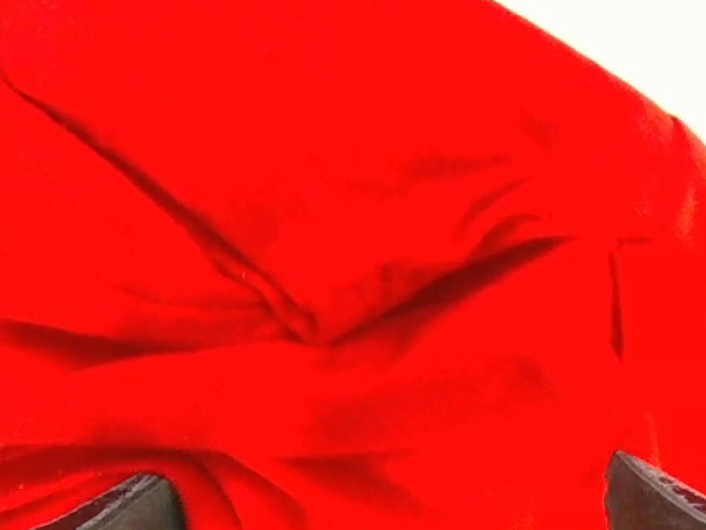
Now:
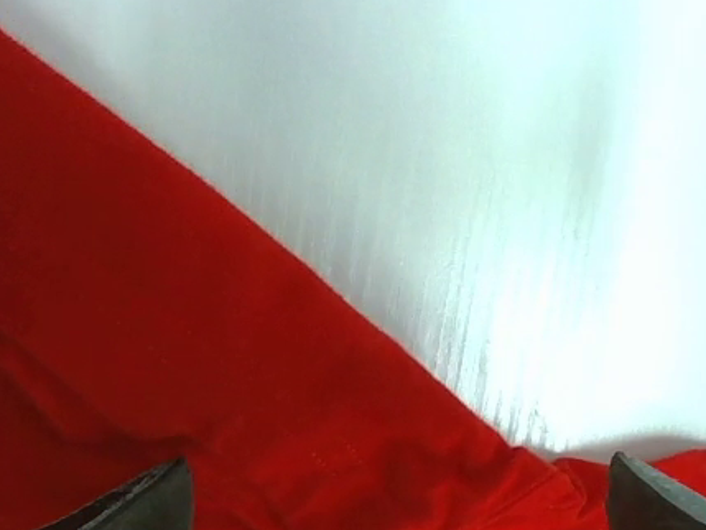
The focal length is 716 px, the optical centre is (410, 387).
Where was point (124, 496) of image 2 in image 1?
on the gripper
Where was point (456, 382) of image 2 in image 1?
out of view
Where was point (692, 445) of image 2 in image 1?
out of view
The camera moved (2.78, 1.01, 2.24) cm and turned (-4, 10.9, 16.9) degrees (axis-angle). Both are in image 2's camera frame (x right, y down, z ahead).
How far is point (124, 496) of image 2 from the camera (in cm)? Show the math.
In image 1: it moves with the camera, so can't triangulate
Depth by eye: about 11.8 cm
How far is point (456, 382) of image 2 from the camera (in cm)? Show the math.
In image 1: out of view, so can't triangulate
Depth by eye: about 17.6 cm
